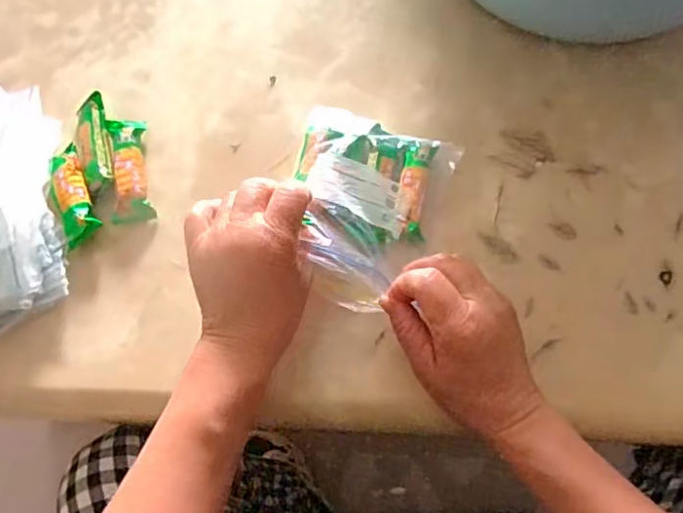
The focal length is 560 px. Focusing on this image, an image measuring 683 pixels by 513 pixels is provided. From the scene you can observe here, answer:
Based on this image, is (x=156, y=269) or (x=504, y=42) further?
(x=504, y=42)

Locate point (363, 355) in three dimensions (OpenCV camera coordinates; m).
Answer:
(0.016, 0.072, 0.407)

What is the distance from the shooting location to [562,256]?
1.369 ft

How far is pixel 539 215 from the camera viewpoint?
43.0cm

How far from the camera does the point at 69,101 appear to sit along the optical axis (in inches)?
19.09

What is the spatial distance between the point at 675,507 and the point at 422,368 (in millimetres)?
240

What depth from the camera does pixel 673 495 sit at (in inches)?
16.54

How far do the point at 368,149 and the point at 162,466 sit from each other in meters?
0.259

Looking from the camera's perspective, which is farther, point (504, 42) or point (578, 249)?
point (504, 42)

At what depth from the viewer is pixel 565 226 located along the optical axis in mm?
424

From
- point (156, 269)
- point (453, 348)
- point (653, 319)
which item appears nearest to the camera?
point (453, 348)

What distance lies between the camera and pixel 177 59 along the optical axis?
0.502 meters

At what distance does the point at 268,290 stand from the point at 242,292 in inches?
0.64

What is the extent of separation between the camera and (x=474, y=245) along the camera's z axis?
0.422m

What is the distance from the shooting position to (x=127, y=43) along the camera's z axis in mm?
511

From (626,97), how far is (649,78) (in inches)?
1.02

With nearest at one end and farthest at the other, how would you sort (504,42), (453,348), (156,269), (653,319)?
(453,348)
(653,319)
(156,269)
(504,42)

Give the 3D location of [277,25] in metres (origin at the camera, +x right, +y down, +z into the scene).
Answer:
(-0.058, -0.207, 0.504)

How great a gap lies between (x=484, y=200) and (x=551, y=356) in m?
0.127

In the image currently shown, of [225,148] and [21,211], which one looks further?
[225,148]

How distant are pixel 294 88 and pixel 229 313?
227 mm

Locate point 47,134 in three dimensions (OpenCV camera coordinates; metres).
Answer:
(-0.235, -0.098, 0.454)

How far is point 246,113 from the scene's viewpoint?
0.476 m
